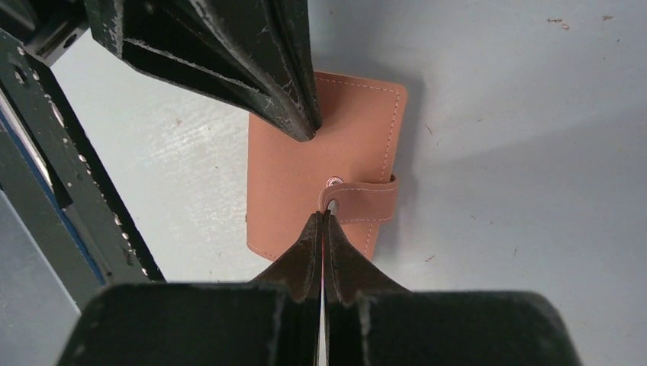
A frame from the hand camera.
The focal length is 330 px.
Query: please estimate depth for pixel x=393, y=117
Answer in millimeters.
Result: Approximately 145mm
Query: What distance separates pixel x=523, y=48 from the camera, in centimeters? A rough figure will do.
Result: Approximately 13cm
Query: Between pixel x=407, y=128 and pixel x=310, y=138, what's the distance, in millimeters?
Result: Approximately 47mm
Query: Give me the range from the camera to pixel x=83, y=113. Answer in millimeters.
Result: Approximately 230mm
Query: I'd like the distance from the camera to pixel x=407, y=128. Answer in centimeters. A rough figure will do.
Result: Approximately 16cm
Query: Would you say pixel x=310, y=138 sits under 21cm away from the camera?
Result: Yes
